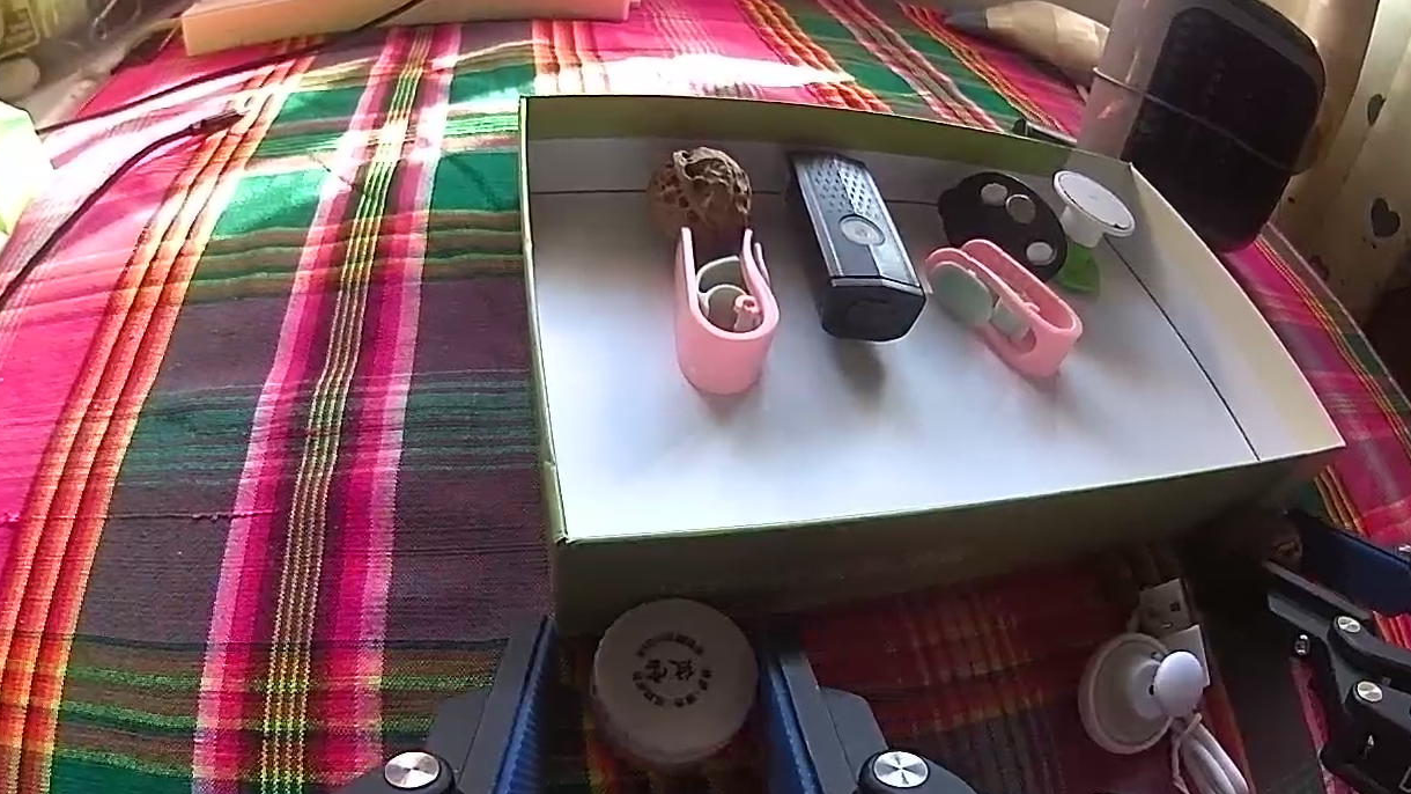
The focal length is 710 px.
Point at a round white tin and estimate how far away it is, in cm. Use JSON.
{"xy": [676, 675], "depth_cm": 11.5}
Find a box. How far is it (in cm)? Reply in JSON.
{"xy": [884, 565], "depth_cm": 12.5}
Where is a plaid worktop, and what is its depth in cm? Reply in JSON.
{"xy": [190, 478], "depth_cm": 14.2}
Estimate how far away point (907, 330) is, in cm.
18.1
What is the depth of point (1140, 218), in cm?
22.7
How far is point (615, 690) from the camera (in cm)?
11.2
